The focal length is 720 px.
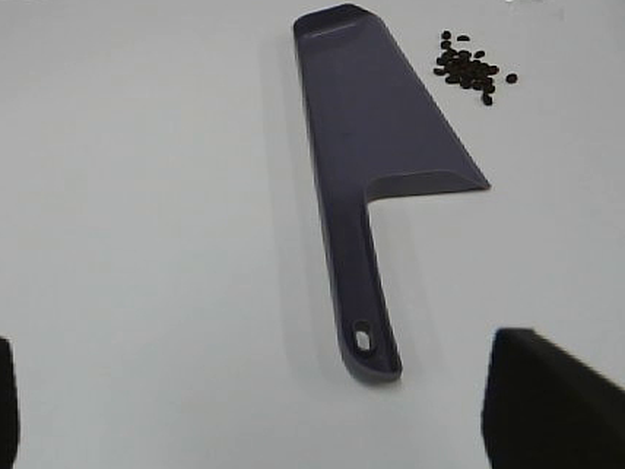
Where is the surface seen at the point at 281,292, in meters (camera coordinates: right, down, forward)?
(-0.019, 0.035, 0.437)

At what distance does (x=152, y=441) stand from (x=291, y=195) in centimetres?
18.6

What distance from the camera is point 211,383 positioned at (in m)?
0.399

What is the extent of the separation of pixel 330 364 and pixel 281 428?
0.152 feet

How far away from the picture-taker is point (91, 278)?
44.2 centimetres

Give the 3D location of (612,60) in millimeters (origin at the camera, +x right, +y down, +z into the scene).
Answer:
(231, -135, 578)

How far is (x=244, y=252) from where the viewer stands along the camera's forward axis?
45.6cm

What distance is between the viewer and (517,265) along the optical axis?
453 mm

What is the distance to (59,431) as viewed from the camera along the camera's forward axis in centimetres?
38.0

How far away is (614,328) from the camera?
0.426 metres

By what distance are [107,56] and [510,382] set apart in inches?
21.11

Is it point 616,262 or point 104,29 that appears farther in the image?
point 104,29

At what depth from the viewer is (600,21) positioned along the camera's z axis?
23.99 inches

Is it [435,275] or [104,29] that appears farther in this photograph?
[104,29]

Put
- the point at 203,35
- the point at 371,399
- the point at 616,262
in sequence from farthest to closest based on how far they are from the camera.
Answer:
the point at 203,35, the point at 616,262, the point at 371,399

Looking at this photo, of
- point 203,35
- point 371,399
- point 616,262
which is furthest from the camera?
point 203,35

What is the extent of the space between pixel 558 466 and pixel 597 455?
1.1 centimetres

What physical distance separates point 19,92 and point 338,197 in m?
0.274

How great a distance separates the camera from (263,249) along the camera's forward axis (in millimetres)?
458

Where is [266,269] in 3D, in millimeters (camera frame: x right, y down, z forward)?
(-29, 22, 448)

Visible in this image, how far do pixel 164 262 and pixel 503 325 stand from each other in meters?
0.205

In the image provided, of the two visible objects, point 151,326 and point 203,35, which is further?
point 203,35

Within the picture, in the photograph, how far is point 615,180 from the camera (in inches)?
19.63
